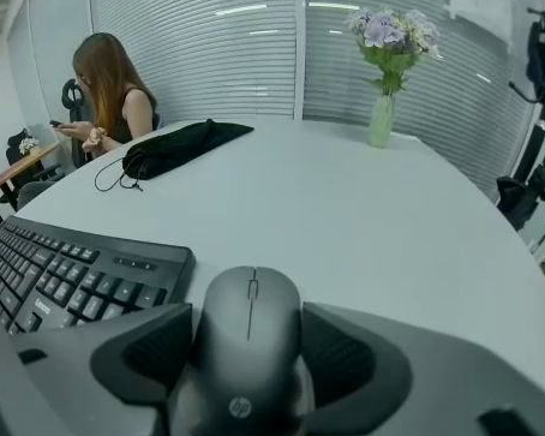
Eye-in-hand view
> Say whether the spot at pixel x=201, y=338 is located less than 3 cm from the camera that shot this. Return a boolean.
False
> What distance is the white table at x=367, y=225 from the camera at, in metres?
0.184 m.
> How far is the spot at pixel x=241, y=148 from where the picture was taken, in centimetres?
I'd say 36.4 cm.
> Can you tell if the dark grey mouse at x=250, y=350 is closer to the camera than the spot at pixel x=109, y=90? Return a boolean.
True
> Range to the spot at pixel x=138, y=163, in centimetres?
It's roughly 25.4 cm from the lens.
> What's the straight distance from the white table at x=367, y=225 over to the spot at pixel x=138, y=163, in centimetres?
Around 35.3 cm.
